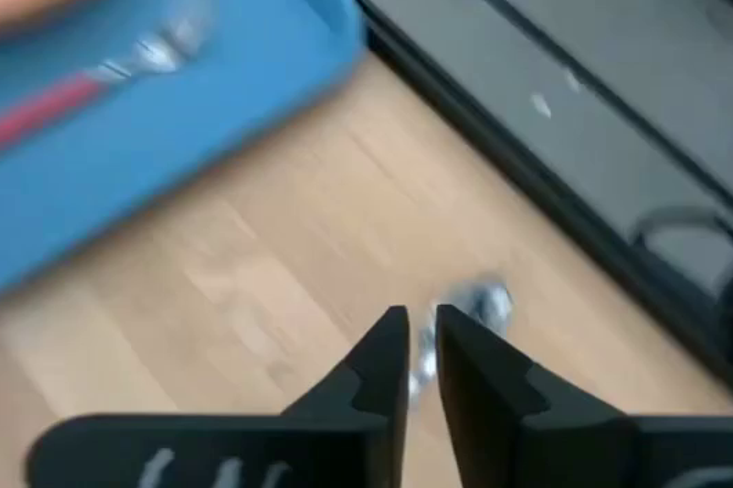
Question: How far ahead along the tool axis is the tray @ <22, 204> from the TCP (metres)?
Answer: 0.163

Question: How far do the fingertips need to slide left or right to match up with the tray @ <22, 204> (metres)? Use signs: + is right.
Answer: -0.224

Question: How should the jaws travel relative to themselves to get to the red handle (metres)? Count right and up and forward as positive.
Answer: (-0.241, 0.026, 0.184)

